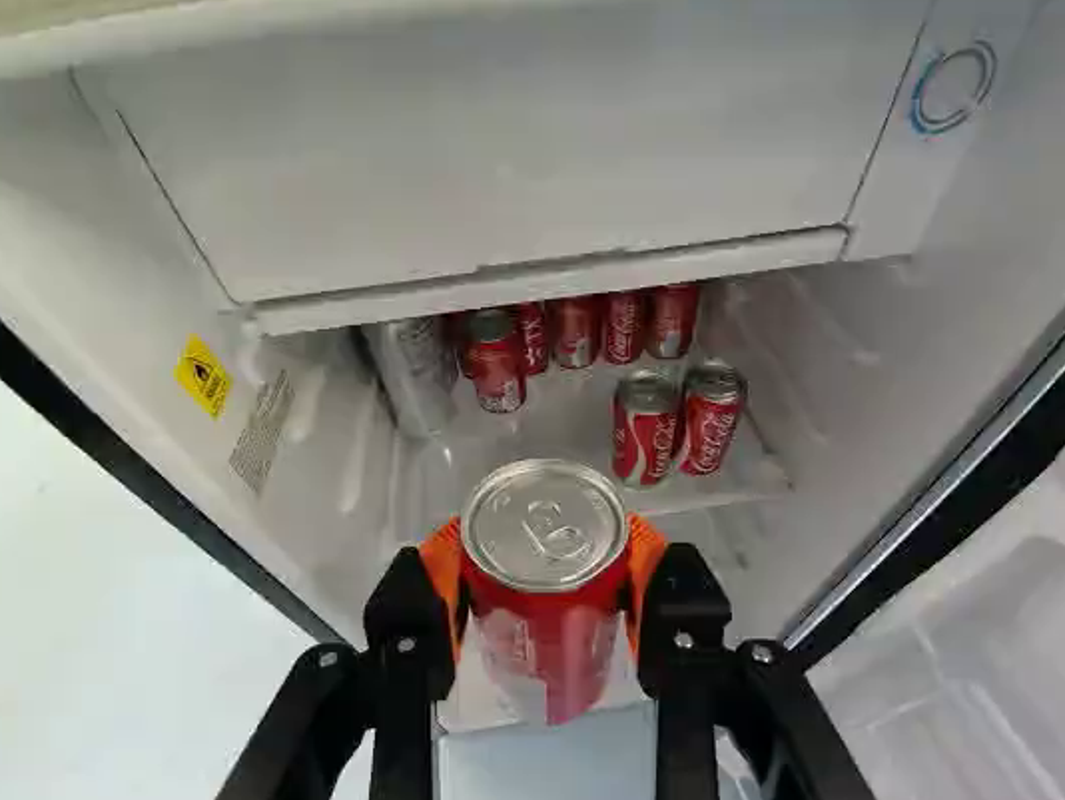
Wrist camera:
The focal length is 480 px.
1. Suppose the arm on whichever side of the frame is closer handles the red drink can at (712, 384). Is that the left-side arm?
No
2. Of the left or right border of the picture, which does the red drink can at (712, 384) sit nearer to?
Right
